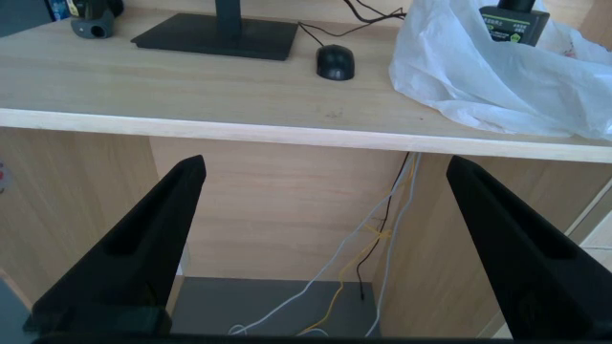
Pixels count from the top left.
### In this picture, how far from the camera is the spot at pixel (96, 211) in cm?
63.9 centimetres

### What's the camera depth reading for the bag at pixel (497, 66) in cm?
29.8 centimetres

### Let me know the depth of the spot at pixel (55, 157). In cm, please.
52.1 centimetres

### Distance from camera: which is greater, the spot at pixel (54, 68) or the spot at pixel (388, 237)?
The spot at pixel (388, 237)

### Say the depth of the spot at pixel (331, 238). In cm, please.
107.8 centimetres

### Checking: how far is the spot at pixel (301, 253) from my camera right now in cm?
113.4 centimetres

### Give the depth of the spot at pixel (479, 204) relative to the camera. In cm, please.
10.7 centimetres

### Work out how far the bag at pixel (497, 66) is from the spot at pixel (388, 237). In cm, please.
80.5 centimetres

